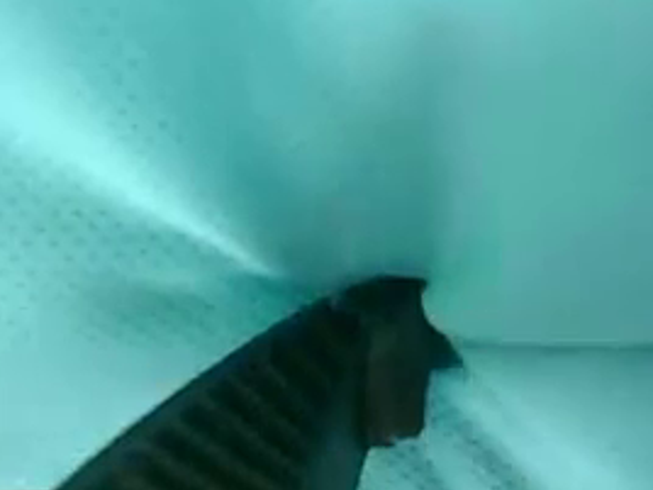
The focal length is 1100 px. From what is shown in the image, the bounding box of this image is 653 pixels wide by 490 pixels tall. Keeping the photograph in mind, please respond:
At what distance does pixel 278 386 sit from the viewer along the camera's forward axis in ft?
0.361

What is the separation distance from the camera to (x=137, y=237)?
12.7 centimetres

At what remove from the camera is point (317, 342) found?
117 millimetres

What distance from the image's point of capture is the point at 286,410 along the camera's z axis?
107 millimetres

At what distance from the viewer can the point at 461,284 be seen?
120 mm

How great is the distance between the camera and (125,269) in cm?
13.0

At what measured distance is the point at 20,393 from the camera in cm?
14.2

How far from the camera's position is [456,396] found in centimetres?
12.6

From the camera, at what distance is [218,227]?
12.5 centimetres
